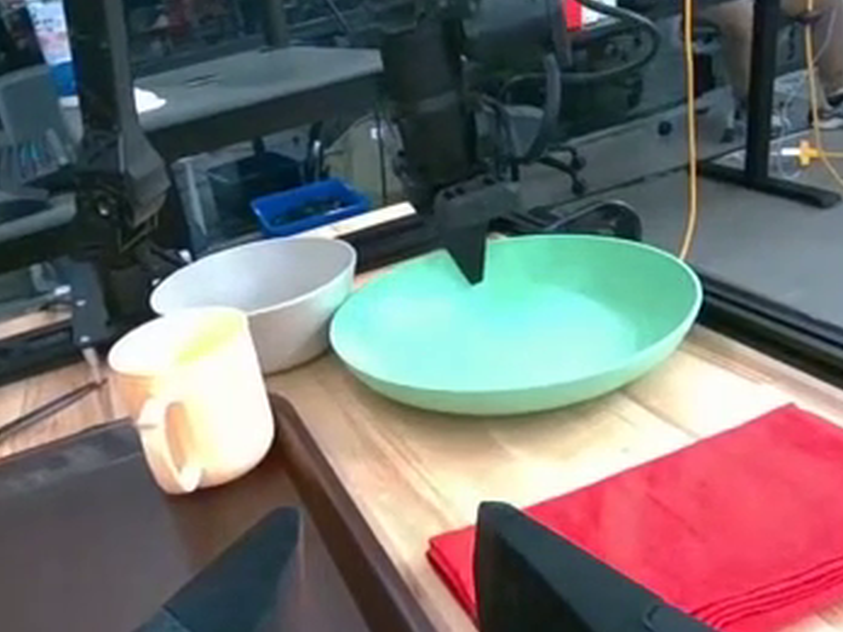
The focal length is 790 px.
So how long's the beige cup in mm? Leave out the unit. -> 112
Would you mind estimating how wide the beige cup is in mm? Leave out the unit. -> 79
Depth-wise, which is further back, the bowl near [519, 342] or the beige cup? -> bowl
